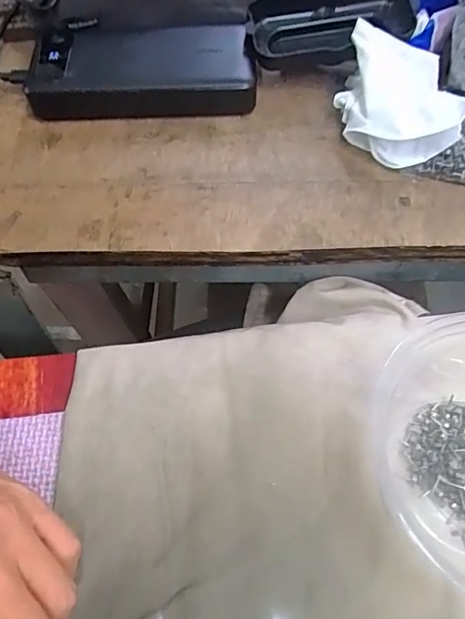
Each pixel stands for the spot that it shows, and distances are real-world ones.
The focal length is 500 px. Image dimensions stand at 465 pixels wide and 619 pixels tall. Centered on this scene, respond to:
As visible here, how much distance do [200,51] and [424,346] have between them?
248 mm

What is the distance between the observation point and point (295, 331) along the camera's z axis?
305 mm

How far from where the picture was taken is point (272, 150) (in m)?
0.34

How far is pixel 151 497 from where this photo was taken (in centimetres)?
24.4

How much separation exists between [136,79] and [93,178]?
74mm

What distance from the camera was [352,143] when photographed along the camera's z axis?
33.6cm

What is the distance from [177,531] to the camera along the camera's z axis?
0.772ft

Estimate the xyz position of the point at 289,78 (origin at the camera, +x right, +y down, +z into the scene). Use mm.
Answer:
(41, -165, 368)

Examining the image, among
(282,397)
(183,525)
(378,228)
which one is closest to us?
(183,525)

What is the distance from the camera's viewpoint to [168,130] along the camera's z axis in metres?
0.35

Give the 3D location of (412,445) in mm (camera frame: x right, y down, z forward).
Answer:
(95, 71, 261)

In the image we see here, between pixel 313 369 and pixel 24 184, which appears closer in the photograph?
pixel 313 369

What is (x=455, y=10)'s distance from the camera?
1.045 ft

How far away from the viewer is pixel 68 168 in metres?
0.33

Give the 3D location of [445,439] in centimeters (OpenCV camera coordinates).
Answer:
(11.1, 6.8, 26.0)

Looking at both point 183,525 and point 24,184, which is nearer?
point 183,525

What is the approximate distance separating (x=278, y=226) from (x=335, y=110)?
10.6cm

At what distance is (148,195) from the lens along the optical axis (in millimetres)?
317

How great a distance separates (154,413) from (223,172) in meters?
0.16

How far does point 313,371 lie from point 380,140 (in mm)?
148

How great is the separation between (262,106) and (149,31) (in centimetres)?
9.7

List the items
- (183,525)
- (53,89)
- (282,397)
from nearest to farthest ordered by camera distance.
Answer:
(183,525), (282,397), (53,89)
